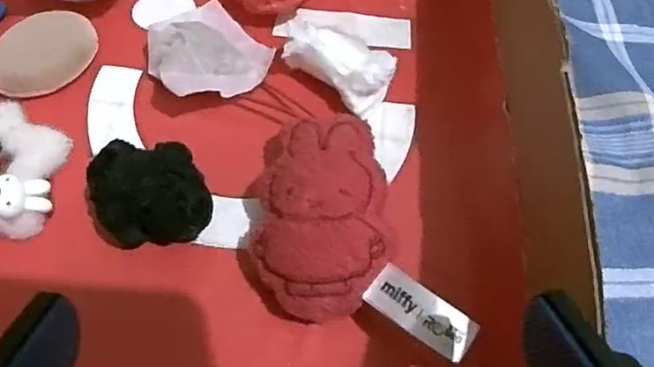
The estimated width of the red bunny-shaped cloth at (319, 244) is 40 millimetres.
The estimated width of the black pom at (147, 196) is 39 millimetres.
